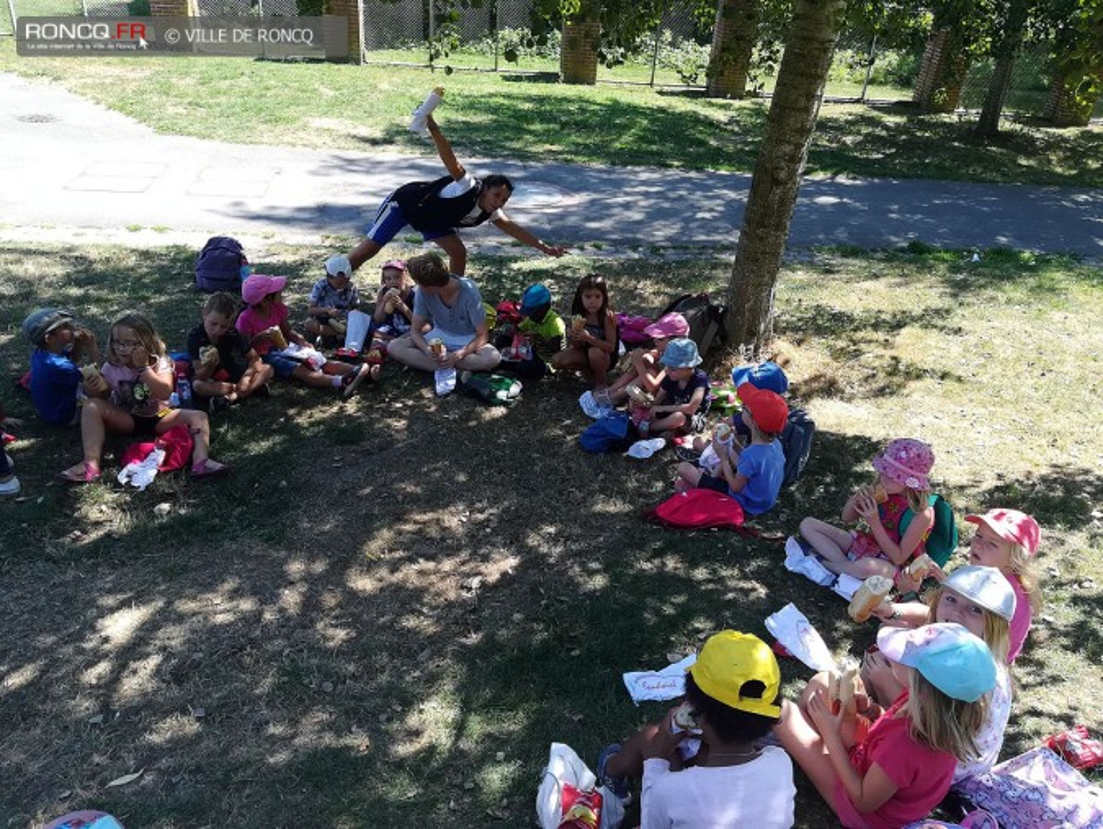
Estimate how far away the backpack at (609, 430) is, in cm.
604.7
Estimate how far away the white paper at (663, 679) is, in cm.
405.5
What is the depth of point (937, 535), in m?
4.746
